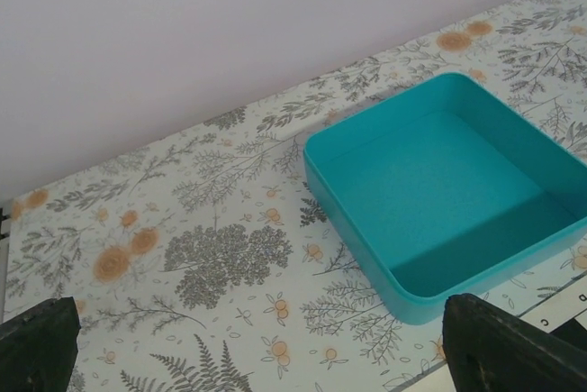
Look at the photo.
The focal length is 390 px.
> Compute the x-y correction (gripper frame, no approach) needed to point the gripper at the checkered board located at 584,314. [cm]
right 25, then down 15
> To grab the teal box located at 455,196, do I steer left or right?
right
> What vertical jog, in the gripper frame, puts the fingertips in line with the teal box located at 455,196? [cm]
down 10
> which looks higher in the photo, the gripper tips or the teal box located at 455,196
the teal box located at 455,196
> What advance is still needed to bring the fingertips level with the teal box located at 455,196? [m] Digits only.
0.26
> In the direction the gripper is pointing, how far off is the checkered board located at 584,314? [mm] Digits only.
154
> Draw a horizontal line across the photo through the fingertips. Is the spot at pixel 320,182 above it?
yes
